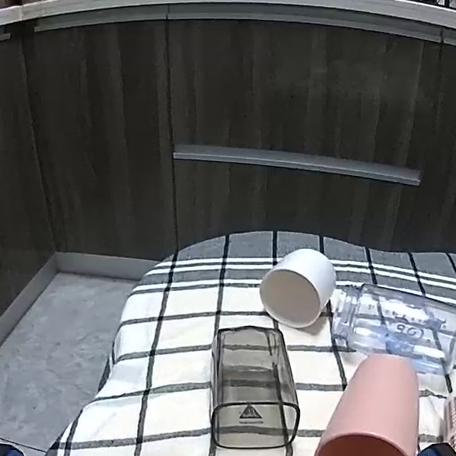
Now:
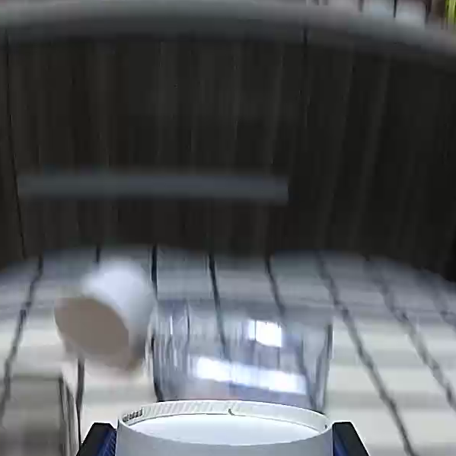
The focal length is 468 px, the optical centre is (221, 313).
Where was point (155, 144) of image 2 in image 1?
[304, 126]
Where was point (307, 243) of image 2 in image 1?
[432, 226]
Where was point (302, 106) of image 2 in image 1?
[436, 103]
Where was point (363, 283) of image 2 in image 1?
out of view
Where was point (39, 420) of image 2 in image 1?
[253, 363]
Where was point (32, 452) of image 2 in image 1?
[248, 386]
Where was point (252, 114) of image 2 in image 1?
[391, 107]
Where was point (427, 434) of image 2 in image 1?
out of view
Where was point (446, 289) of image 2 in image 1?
out of view
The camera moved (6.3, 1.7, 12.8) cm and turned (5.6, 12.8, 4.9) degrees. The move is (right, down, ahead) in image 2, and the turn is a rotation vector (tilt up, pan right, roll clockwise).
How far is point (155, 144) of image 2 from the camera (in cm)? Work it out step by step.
Match in image 1: (304, 126)
Lens distortion: too large to triangulate
Depth by eye: about 90.5 cm
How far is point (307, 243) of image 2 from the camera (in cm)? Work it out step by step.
Match in image 1: (432, 226)
Lens distortion: too large to triangulate
Depth by eye: about 103.4 cm
